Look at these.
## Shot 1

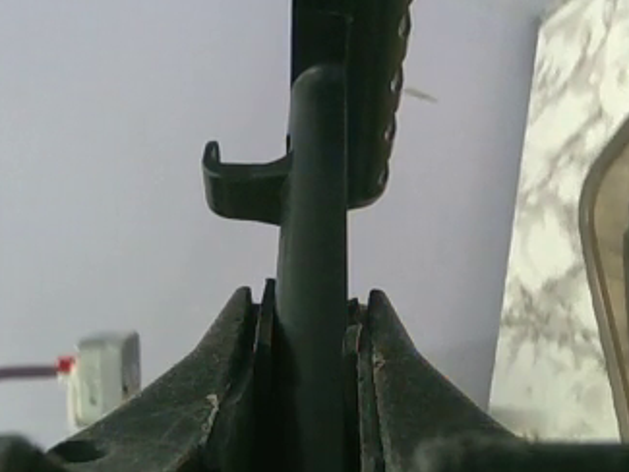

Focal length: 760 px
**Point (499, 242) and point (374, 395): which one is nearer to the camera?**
Point (374, 395).

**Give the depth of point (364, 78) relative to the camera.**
16.7 cm.

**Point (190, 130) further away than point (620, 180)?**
Yes.

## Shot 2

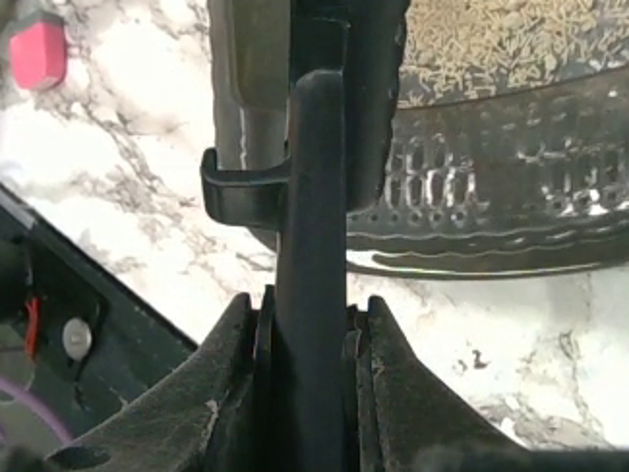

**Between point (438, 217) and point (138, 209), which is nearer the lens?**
Point (438, 217).

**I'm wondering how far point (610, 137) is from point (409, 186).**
8.2 cm.

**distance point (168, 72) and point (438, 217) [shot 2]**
27.1 cm.

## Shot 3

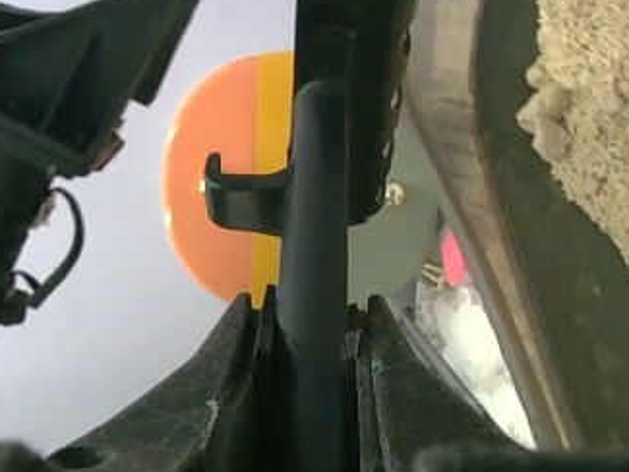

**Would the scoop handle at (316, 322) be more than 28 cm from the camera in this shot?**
No.

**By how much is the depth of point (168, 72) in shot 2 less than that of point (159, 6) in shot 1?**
35.0 cm.

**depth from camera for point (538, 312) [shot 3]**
31.5 cm.

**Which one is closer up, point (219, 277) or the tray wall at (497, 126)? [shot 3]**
The tray wall at (497, 126).

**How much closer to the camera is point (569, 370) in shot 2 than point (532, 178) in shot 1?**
46.4 cm.

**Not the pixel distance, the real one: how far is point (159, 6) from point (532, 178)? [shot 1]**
46.2 cm.

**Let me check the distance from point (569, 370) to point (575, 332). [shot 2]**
1.8 cm.

